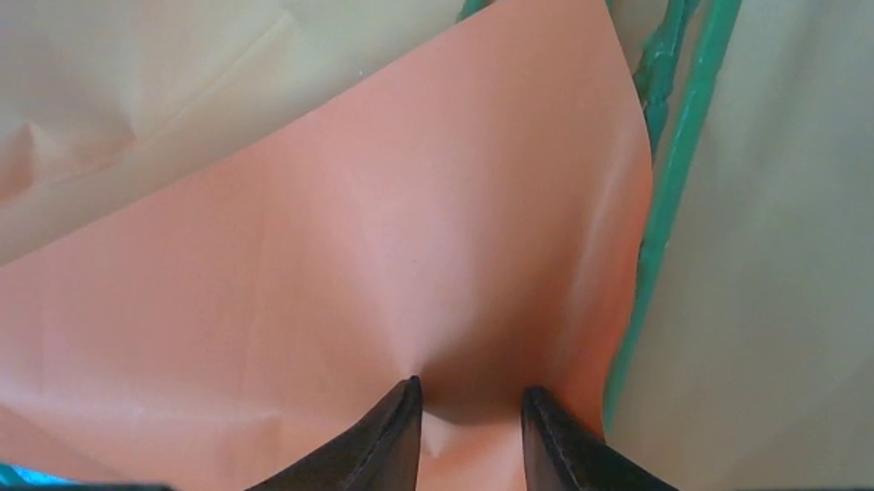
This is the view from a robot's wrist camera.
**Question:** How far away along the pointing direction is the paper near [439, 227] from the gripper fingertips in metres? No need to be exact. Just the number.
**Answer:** 0.03

